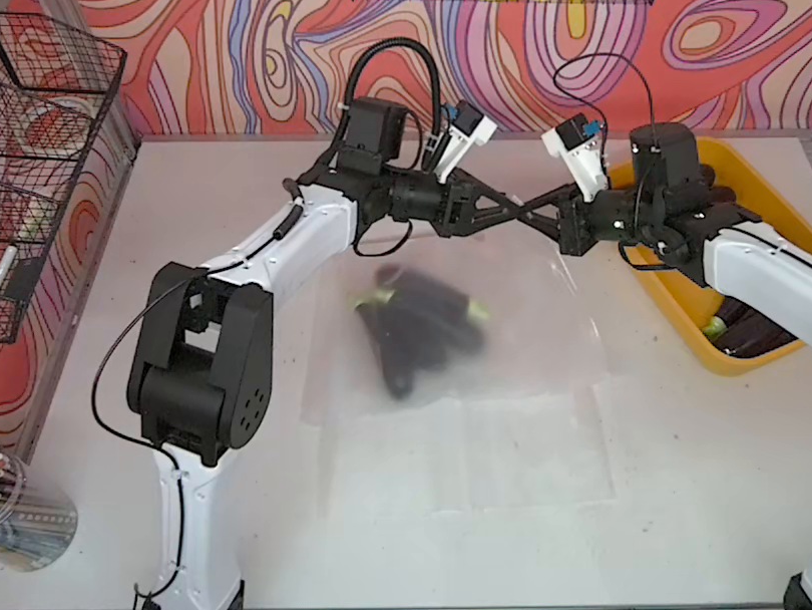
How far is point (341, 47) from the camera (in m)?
1.14
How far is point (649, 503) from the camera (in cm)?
85.5
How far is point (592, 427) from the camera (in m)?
0.91
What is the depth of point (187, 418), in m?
0.54
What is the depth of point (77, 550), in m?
0.82
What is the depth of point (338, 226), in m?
0.68
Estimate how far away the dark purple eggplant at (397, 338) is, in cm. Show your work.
Endpoints: (383, 290), (411, 385)
Real span: about 12.7 cm
Apparent span = sqrt((411 - 383)^2 + (385 - 290)^2) = 99 px
Focal length: about 730 px
Depth = focal length * real span / apparent span = 730 * 12.7 / 99 = 93.6 cm
